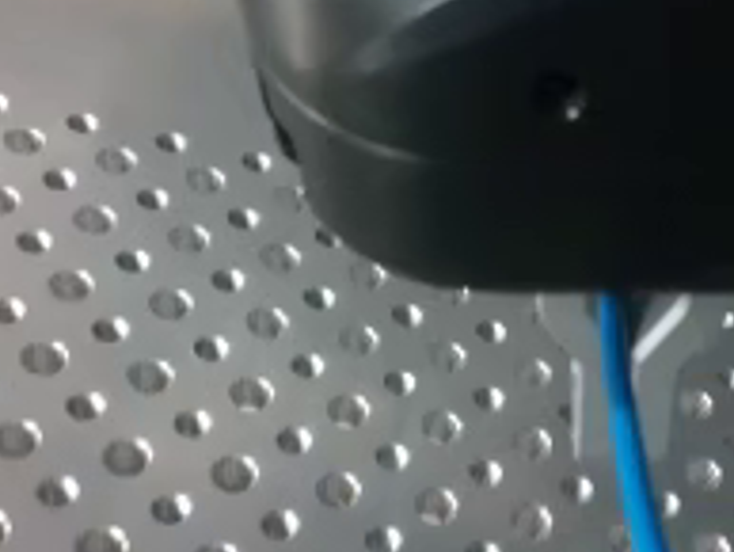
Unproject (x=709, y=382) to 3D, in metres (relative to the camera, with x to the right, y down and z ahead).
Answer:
(0.081, 0.025, 0.266)

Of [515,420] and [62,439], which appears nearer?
[62,439]

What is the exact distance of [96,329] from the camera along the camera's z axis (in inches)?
9.87

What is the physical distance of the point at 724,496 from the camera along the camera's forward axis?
244 mm

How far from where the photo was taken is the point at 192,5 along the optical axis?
0.328 metres

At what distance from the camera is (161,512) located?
22.2 cm

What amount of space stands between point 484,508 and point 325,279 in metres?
0.067

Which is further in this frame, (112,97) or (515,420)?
(112,97)

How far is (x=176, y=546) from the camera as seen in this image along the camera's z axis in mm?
216

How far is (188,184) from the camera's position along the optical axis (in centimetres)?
28.3

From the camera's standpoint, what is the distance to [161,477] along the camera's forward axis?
0.742 ft

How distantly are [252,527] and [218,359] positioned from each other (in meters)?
0.041

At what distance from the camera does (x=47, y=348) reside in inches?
9.59

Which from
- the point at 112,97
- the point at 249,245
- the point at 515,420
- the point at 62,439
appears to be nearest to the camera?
the point at 62,439

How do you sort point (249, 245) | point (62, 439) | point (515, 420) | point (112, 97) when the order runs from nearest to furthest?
point (62, 439) < point (515, 420) < point (249, 245) < point (112, 97)

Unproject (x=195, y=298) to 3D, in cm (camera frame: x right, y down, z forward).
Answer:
(-3.6, 0.5, 25.8)

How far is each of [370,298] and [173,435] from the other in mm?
58

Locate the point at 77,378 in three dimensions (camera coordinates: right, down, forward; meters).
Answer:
(-0.056, 0.021, 0.239)

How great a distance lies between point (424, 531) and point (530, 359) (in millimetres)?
55

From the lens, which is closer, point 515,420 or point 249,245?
point 515,420

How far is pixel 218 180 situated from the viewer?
11.25 inches

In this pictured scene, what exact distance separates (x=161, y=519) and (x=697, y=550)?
4.29 inches
